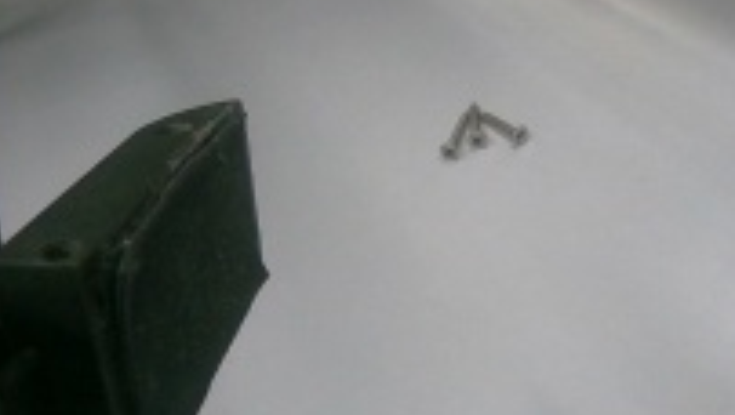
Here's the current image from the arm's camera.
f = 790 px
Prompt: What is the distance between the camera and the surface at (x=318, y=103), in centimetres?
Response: 32.5 centimetres

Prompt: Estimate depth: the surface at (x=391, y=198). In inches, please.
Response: 10.7 inches

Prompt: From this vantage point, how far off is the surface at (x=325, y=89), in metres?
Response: 0.331 metres

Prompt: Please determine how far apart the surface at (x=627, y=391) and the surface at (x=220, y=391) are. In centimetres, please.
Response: 11.6 centimetres

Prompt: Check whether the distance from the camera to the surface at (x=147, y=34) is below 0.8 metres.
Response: yes

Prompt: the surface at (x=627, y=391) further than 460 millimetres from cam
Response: no

